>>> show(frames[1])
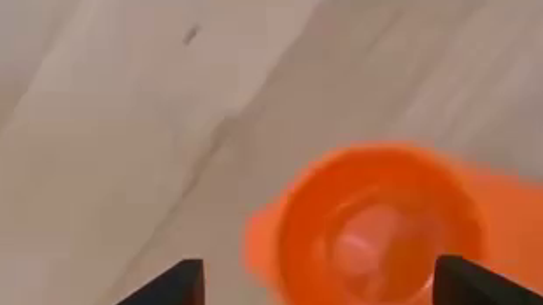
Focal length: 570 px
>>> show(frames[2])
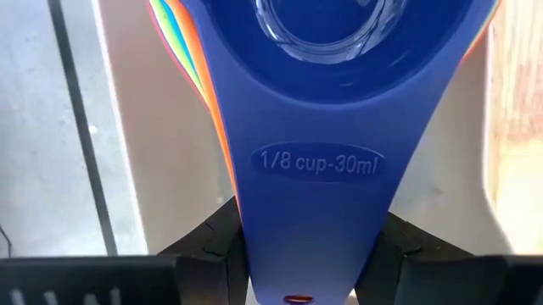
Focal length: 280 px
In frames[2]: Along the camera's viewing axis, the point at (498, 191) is 14.5 cm out.
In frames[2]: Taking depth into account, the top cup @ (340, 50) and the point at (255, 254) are 5.7 cm apart.
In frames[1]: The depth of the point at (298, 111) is 19.9 cm.
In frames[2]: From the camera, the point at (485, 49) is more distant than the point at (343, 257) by 5.9 cm.
